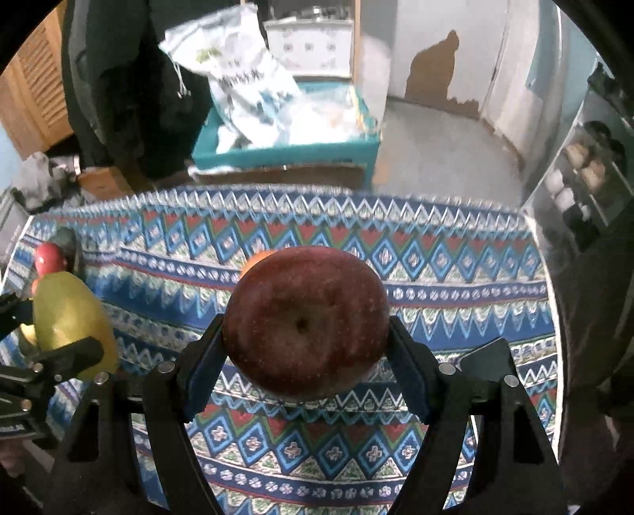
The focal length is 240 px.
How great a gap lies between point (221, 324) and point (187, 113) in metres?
0.58

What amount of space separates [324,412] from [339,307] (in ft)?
0.54

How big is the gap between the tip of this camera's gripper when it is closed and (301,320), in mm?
47

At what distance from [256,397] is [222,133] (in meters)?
0.52

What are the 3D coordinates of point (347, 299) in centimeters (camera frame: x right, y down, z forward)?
(1.5, 1.5, 8.6)

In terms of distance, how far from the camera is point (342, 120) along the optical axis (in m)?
0.41

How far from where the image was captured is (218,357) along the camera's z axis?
0.09 meters

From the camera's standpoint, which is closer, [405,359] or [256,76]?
[405,359]

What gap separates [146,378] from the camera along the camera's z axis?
62 mm

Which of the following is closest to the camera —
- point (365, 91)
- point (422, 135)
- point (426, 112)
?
point (365, 91)

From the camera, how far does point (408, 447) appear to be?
162 mm

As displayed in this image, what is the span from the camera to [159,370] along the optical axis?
0.222 ft

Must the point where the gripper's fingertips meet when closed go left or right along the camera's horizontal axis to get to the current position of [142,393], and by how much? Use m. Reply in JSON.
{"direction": "left", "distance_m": 0.053}

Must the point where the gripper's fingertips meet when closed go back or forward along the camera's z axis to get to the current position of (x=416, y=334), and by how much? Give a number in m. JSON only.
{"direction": "forward", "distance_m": 0.095}

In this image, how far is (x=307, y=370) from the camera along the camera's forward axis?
0.268 ft

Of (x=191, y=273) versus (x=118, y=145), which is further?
(x=118, y=145)

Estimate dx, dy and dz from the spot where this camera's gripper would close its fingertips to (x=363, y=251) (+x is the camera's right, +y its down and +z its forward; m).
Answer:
(0.062, -0.042, 0.138)

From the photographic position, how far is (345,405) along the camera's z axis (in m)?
0.19

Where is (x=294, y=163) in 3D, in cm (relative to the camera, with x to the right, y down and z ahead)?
(-2.2, -16.9, 42.0)

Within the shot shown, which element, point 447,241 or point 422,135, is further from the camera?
point 422,135

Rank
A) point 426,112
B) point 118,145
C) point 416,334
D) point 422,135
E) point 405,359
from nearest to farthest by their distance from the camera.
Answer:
point 405,359, point 416,334, point 118,145, point 422,135, point 426,112

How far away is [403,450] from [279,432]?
0.386ft

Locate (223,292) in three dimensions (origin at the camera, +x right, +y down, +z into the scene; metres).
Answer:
(-0.089, 0.039, 0.252)

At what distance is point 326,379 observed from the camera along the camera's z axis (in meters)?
0.08

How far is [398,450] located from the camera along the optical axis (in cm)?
16.1

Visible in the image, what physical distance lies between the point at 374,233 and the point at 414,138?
1.01m

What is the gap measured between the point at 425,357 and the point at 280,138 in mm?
456
